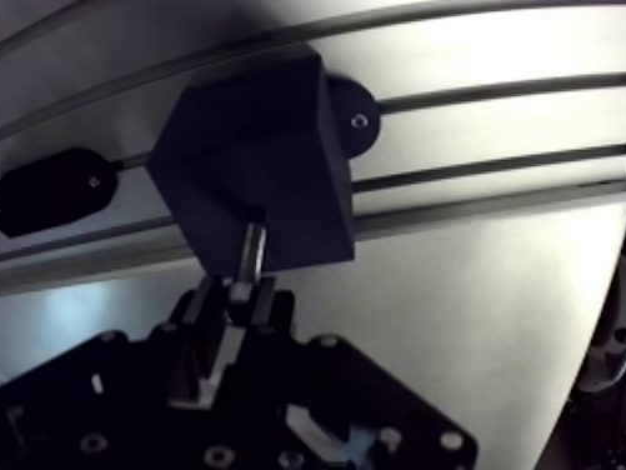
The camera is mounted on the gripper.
[request] what is distance of pixel (43, 39) to the camera
A rough figure will do. Reply in plain English.
[reply] About 0.22 m.
[request] Calculate the distance from pixel (396, 278) to the spot at (351, 114). A rough figure will do. Reply in plain English.
[reply] It's about 0.13 m.
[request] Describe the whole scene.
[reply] A dark gripper reaches in from the bottom of the view with a shiny metal peg at its fingertips, pointing at a dark, angular block. The block sits on a silvery metal surface with long grooves, with dark rounded pieces on either side of it. Some dark equipment is partly visible at the right edge.
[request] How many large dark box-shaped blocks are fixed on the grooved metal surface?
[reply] One block
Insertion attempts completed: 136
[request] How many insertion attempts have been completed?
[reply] 136 insertion attempts have been completed.
[request] What's the straight distance from pixel (43, 39) over to pixel (286, 284)? A rough figure will do. Reply in plain English.
[reply] That's roughly 0.22 m.
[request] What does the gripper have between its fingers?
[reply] A thin shiny metal rod or peg
[request] What distance is the spot at (351, 114) from the camera at? A rough figure will do. Reply in plain English.
[reply] The depth is 0.23 m.
